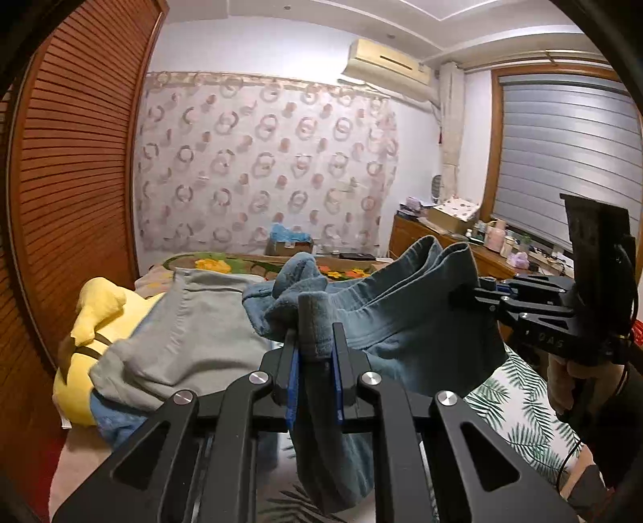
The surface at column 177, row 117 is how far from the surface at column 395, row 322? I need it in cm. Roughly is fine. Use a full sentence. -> The distance of the surface at column 395, row 322 from the surface at column 177, row 117 is about 203 cm.
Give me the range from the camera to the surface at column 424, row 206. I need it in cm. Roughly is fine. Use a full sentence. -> The scene depth at the surface at column 424, row 206 is 191 cm.
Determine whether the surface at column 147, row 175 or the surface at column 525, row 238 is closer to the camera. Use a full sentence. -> In this photo, of the surface at column 147, row 175 and the surface at column 525, row 238, the one closer to the camera is the surface at column 525, row 238.
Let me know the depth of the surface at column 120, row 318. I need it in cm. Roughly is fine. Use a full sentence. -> The surface at column 120, row 318 has a depth from the camera of 40 cm.
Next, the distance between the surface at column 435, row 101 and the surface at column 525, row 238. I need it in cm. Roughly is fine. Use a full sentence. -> The vector from the surface at column 435, row 101 to the surface at column 525, row 238 has a length of 146 cm.
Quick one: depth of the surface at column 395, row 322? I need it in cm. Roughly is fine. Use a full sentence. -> The range from the camera to the surface at column 395, row 322 is 15 cm.
